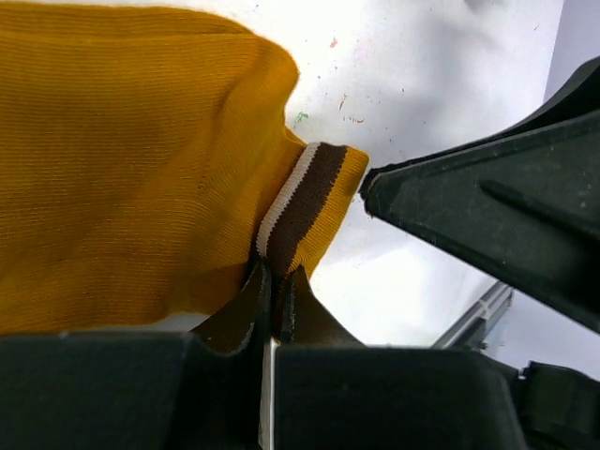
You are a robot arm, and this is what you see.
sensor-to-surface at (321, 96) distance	17.1cm
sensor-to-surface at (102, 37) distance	9.3cm
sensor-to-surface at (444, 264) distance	35.1cm
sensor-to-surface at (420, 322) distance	33.6cm
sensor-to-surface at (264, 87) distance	11.8cm
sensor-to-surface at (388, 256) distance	25.8cm
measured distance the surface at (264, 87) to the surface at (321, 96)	5.9cm
